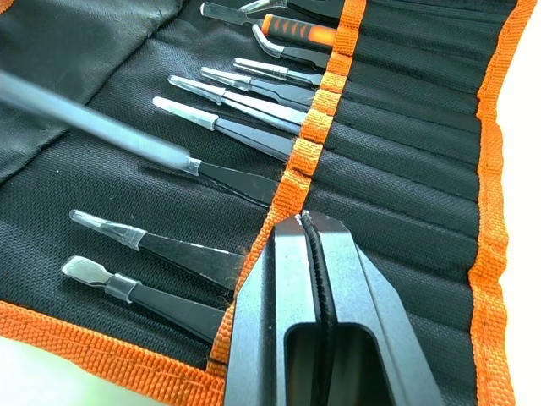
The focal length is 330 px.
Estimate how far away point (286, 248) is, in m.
0.07
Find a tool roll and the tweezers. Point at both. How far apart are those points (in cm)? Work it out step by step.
Tool roll: pixel (391, 148), depth ≈ 12.5 cm
Tweezers: pixel (297, 97), depth ≈ 13.5 cm
Gap in the image plane ≈ 4.1 cm
Depth gap = 13.5 - 12.5 = 1.0 cm
Straight-line distance = √(gap in the image plane² + depth gap²) = √(4.1² + 1.0²) = 4.2 cm
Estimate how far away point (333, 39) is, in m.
0.15
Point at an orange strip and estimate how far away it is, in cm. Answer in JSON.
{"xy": [489, 320], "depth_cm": 9.5}
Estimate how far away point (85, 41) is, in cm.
14.1
